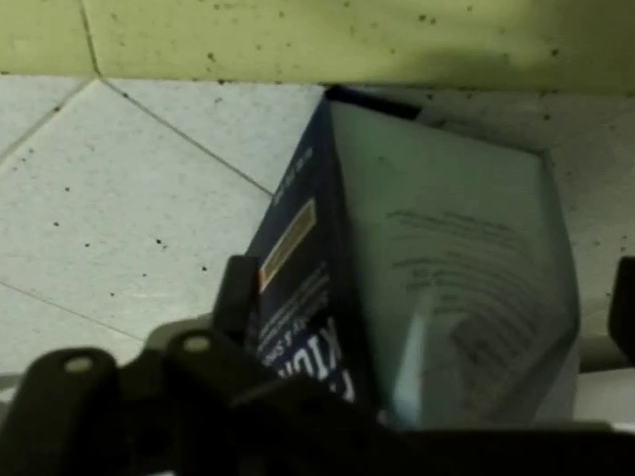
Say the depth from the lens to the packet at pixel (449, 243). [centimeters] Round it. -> 16 cm
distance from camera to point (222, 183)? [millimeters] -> 209 mm
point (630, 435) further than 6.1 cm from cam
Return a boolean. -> true
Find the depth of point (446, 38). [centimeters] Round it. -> 16 cm
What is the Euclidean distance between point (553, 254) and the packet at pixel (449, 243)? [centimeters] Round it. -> 3 cm
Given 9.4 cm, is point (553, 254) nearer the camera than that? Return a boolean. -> false
